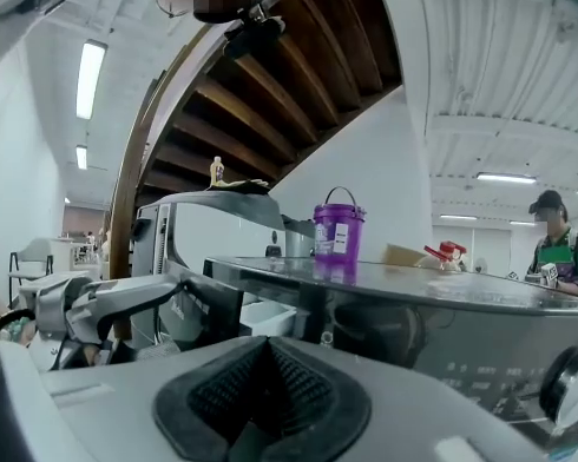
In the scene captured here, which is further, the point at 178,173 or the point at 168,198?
the point at 178,173

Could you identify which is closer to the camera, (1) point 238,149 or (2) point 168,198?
(2) point 168,198

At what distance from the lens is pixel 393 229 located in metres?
1.440

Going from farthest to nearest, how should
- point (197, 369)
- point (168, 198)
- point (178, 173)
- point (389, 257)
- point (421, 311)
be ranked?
1. point (178, 173)
2. point (389, 257)
3. point (168, 198)
4. point (421, 311)
5. point (197, 369)

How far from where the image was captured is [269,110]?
127.4 centimetres

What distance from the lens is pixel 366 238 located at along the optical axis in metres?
1.530

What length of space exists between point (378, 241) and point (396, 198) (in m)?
0.401

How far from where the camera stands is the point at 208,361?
0.065 meters

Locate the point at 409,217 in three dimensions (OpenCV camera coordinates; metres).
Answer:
(1.023, -0.130, 1.390)

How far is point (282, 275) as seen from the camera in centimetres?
19.0

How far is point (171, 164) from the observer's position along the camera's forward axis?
3.885 feet

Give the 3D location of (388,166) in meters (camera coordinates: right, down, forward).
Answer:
(0.888, -0.580, 1.482)

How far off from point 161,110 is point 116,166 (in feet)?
9.758

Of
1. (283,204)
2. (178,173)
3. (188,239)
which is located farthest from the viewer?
(283,204)

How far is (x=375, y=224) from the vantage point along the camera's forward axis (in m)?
1.504

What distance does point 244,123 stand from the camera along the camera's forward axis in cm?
121.5

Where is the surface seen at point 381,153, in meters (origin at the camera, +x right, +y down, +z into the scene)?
(0.844, -0.709, 1.510)

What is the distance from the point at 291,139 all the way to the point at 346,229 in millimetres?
1473

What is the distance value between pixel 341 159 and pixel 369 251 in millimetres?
894

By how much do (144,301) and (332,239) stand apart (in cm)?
46.9

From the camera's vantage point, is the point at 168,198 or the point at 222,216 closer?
the point at 222,216

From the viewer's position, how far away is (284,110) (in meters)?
1.275

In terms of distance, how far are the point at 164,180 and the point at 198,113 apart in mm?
624
